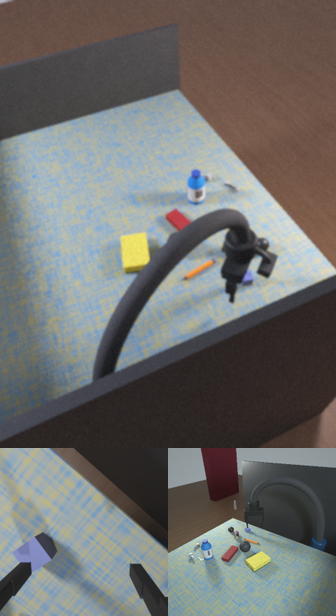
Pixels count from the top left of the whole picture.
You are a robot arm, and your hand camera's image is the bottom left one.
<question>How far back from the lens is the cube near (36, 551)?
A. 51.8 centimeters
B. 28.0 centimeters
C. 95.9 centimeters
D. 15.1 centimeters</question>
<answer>D</answer>
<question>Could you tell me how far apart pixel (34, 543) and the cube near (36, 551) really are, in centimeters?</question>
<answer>0.8 centimeters.</answer>
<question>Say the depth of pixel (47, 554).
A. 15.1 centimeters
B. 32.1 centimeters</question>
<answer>A</answer>
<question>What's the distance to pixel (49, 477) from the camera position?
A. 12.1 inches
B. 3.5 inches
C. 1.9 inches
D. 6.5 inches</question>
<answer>D</answer>
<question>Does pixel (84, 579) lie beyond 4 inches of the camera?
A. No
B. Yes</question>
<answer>B</answer>
